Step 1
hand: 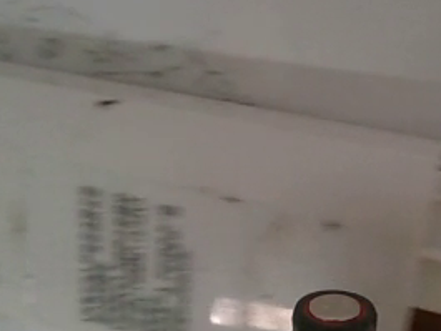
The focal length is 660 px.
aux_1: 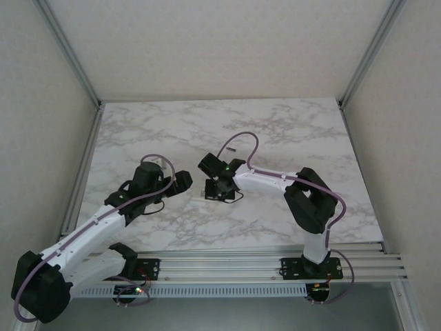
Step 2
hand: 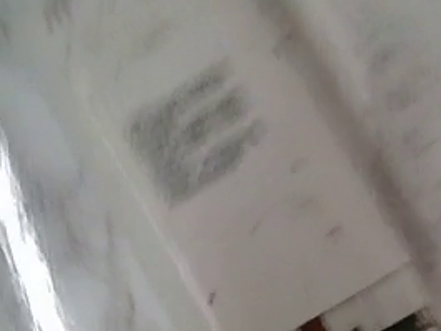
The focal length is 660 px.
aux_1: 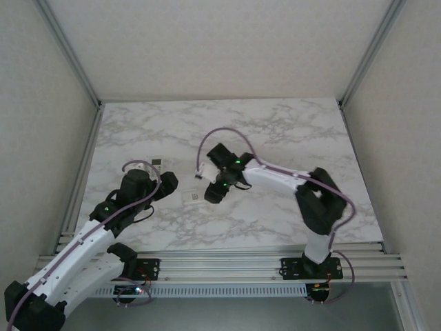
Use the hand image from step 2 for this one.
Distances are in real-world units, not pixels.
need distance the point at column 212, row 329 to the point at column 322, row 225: 3.3 cm
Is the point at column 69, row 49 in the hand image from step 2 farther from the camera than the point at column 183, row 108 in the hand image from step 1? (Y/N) Y
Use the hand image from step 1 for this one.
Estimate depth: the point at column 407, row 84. 10.5 cm
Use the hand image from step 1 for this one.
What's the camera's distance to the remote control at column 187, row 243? 10.7 cm
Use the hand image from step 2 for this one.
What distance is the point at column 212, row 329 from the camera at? 14.0 cm
